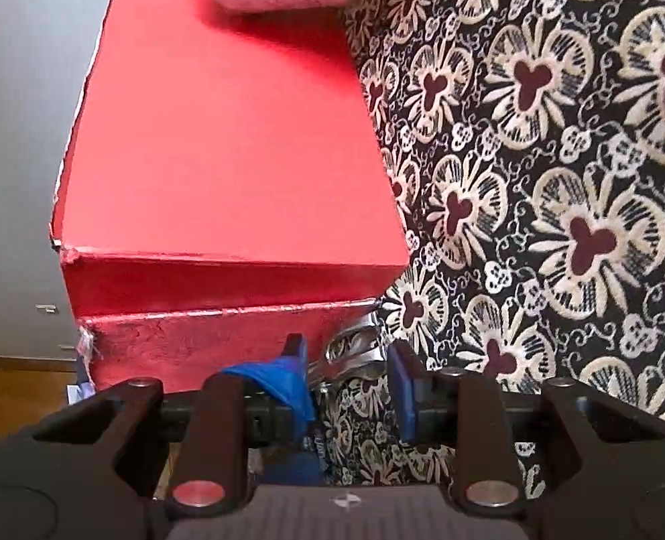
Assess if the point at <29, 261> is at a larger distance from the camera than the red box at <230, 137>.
Yes
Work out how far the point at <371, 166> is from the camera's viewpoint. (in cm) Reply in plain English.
23.1 cm from the camera.
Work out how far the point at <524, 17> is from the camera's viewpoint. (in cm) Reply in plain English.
Somewhere near 13.7 cm.
